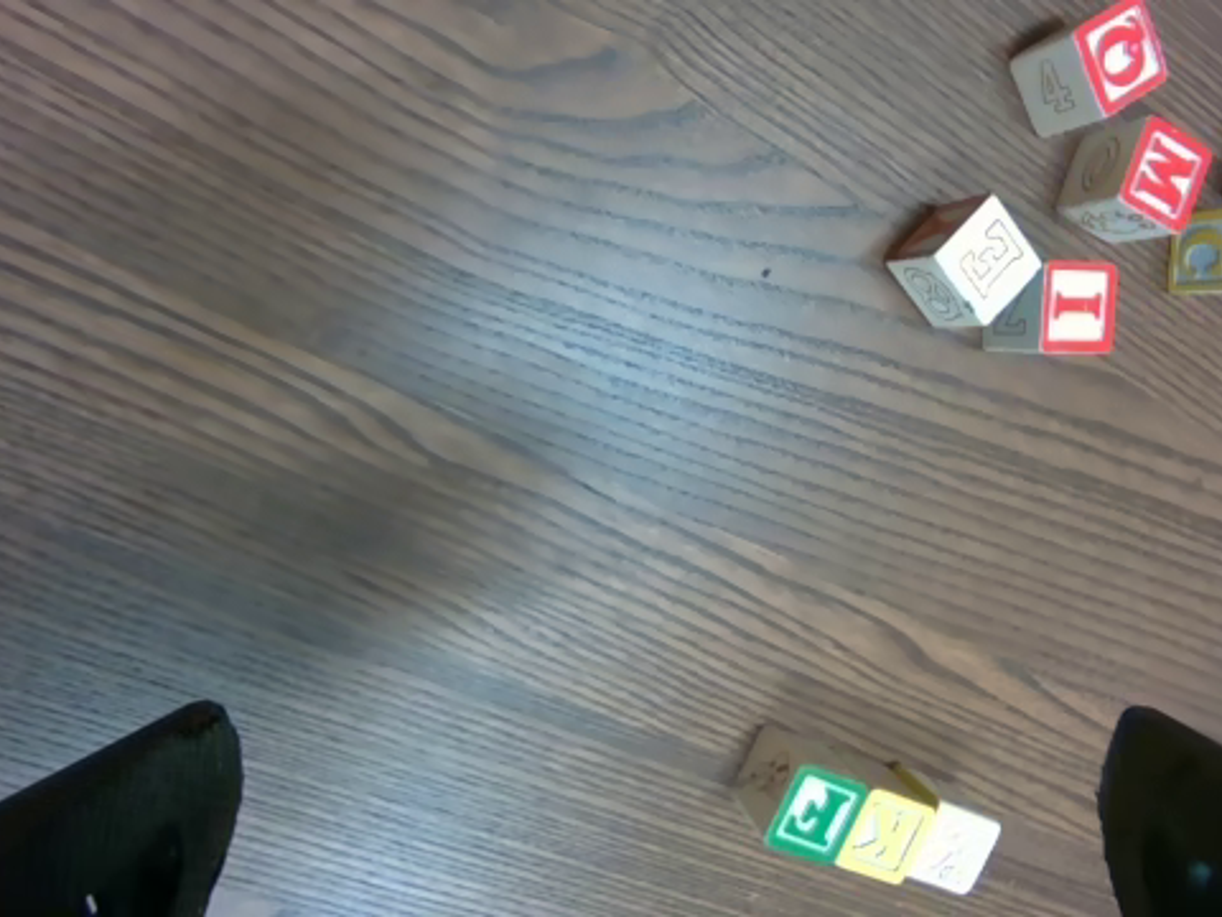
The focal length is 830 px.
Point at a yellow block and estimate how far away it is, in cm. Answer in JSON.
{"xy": [887, 839], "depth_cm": 28.1}
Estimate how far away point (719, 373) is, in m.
0.27
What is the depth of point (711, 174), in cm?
26.2
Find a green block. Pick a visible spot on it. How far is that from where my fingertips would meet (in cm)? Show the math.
Where the fingertips would meet: pixel (650, 753), depth ≈ 9.5 cm
Green block: pixel (823, 798), depth ≈ 27.2 cm
Forward = object depth - fingertip depth = 27.2 - 9.5 = 17.7 cm
Right of the fingertips ≈ 5.5 cm
Down from the fingertips ≈ 7.8 cm
Total distance = sqrt(forward^2 + right^2 + down^2) = sqrt(17.7^2 + 5.5^2 + 7.8^2) = 20.1 cm
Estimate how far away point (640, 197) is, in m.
0.26
